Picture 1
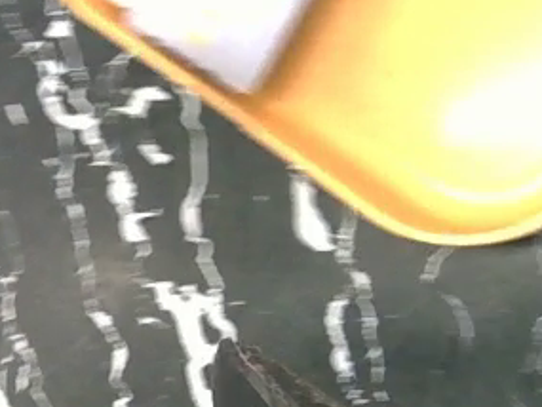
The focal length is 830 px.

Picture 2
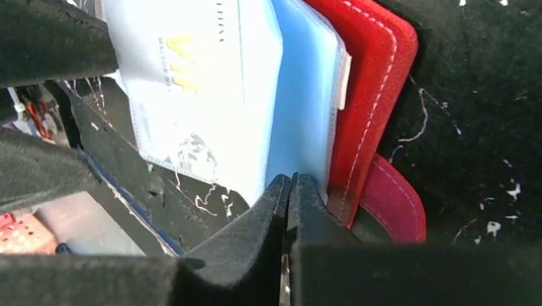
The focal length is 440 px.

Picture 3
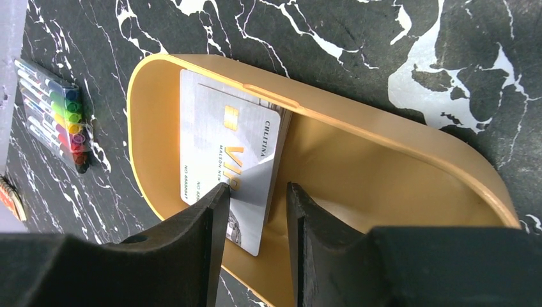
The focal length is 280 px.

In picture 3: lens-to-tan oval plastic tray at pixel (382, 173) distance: 126 millimetres.
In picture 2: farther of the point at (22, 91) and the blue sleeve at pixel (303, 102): The point at (22, 91).
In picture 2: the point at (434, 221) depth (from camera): 121 millimetres.
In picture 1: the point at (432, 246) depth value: 273 millimetres.
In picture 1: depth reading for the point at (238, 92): 263 millimetres.
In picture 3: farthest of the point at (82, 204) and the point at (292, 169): The point at (82, 204).
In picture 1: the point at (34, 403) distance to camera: 331 millimetres.
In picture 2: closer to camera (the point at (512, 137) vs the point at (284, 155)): The point at (512, 137).
